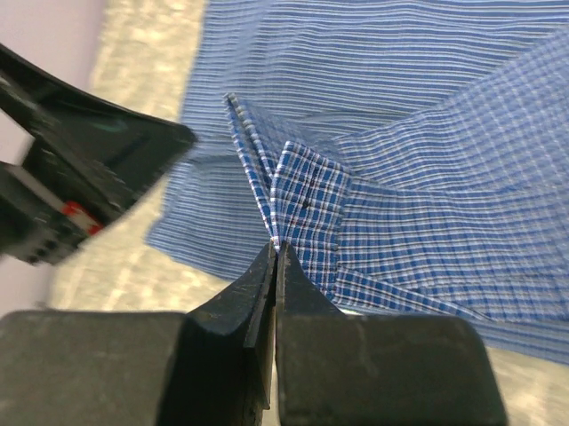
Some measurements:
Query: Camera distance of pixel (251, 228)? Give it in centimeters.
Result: Around 35.4 centimeters.
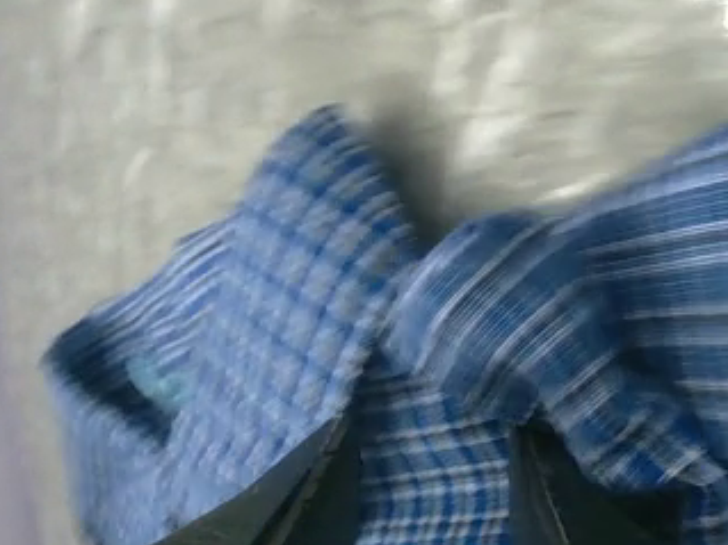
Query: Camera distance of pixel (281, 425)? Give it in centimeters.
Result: Around 17.7 centimeters.
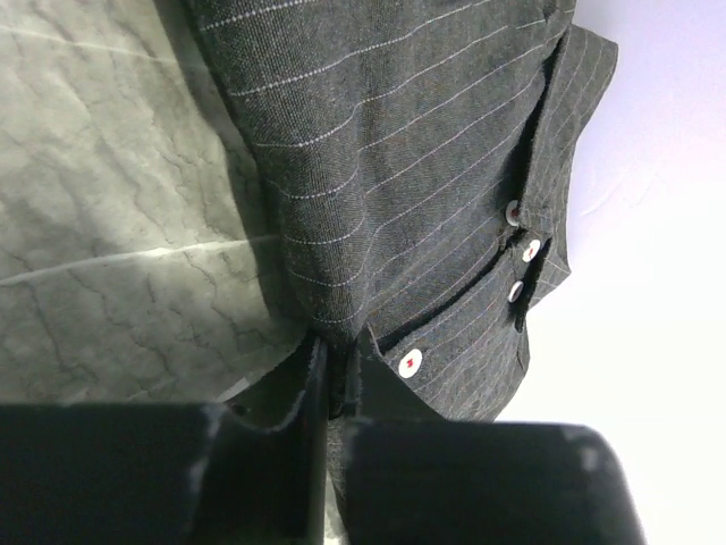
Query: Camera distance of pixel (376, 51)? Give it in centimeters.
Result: Around 10.0 centimeters.
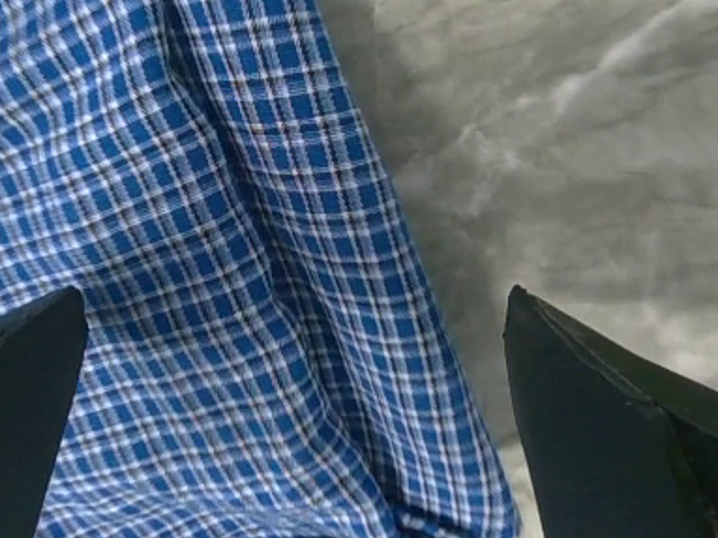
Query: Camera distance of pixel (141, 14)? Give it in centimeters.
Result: Around 12.4 centimeters.
